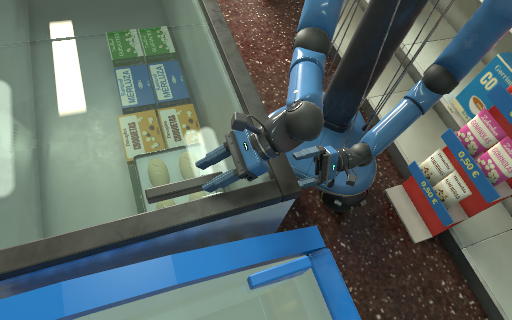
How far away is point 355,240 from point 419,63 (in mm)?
876

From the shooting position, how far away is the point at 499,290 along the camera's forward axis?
1.474 m

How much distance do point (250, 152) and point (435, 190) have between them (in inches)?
45.22

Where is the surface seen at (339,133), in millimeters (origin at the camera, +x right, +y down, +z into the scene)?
(393, -125, 1611)

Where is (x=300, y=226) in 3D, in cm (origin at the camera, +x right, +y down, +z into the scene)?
(21.3, 31.8, 163.5)

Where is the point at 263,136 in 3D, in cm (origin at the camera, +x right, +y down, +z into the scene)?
(1.4, -4.3, 62.7)

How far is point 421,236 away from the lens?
5.541 feet

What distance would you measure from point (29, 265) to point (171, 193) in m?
0.262

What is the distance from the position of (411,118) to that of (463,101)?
0.560 m

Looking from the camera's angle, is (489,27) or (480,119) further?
(480,119)

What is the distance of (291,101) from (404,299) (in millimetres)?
1298

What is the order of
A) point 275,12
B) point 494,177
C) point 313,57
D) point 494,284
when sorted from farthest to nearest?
point 275,12, point 494,284, point 494,177, point 313,57

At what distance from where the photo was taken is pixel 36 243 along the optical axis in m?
0.593

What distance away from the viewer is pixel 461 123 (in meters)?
1.427

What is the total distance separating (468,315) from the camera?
154.1 centimetres

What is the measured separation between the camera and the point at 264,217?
31.11 inches

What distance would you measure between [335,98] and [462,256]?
97.0cm

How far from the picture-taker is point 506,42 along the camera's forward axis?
1541 mm

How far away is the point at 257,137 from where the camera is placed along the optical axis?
25.03 inches

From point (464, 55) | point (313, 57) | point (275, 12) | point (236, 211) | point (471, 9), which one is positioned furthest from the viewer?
point (275, 12)

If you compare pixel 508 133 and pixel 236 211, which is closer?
pixel 236 211

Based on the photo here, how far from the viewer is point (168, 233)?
2.179 feet

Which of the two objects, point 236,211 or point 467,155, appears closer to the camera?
point 236,211
